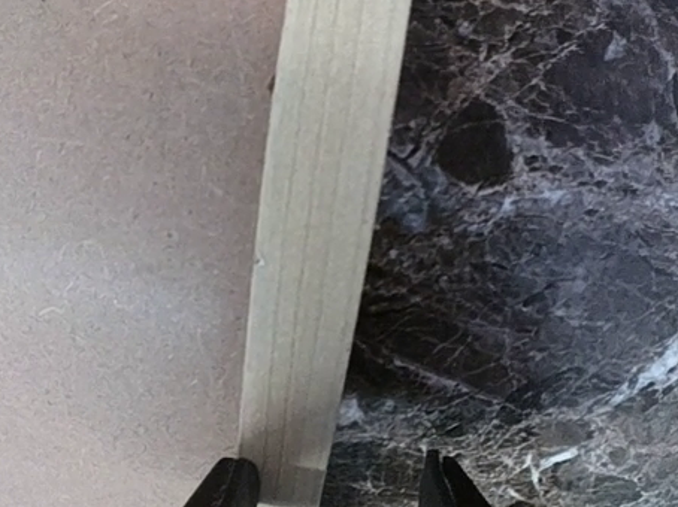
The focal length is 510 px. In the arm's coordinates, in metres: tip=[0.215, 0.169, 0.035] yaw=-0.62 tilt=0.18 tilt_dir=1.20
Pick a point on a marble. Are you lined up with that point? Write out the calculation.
Marble: pixel (592, 321)
Going straight down, the gripper lands at: (336, 480)
Gap right in the picture: about 0.058 m
Gap up in the picture: about 0.023 m
Picture right, in the arm's axes = (cos(yaw), sin(yaw)) = (cos(-0.62), sin(-0.62)) = (0.814, -0.581)
Picture up, in the arm's axes = (-sin(yaw), cos(yaw)) = (0.581, 0.814)
Move = gap right * picture right + gap up * picture up = 0.058 * (0.814, -0.581) + 0.023 * (0.581, 0.814) = (0.061, -0.015) m
Goal = tip + move = (0.215, 0.169) + (0.061, -0.015) = (0.276, 0.154) m
Length of the move = sqrt(0.061^2 + (-0.015)^2) = 0.063 m
Lined up (within 0.02 m)? 0.063 >= 0.02, so no
